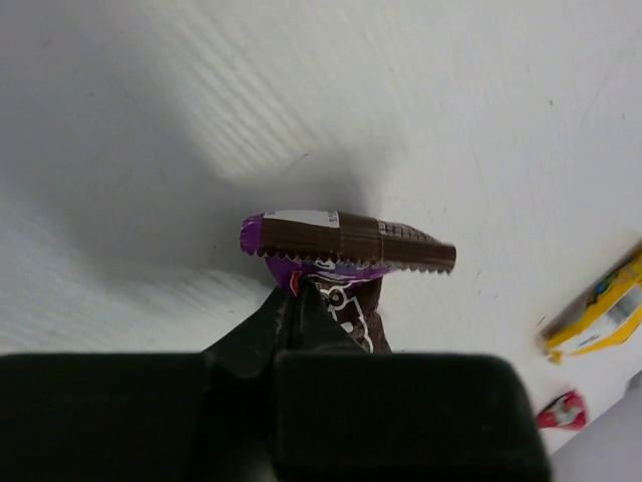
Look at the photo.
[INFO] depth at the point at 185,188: 11.3 centimetres
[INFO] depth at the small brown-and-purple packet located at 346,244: 11.4 centimetres
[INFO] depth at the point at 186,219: 11.9 centimetres
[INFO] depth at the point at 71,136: 9.4 centimetres
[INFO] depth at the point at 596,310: 29.5 centimetres
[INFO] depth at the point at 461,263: 20.1 centimetres
